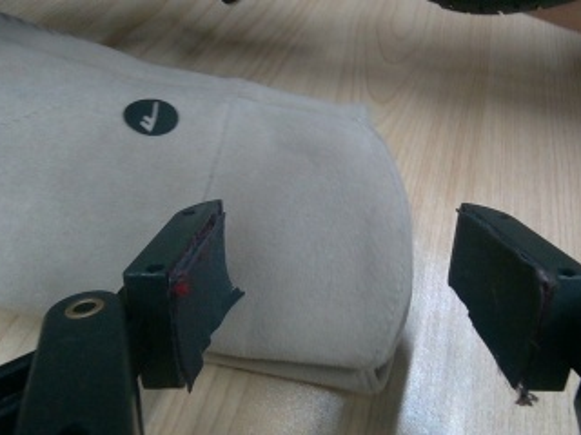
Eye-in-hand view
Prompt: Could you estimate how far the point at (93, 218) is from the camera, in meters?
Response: Approx. 0.108 m.

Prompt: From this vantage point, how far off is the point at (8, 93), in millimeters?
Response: Approx. 133 mm.

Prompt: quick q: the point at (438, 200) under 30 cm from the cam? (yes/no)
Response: Yes.

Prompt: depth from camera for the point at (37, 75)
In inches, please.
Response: Approx. 5.6 in.

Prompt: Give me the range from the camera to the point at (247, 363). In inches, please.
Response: Approx. 4.3 in.

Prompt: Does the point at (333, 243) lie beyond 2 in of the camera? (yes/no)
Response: Yes.

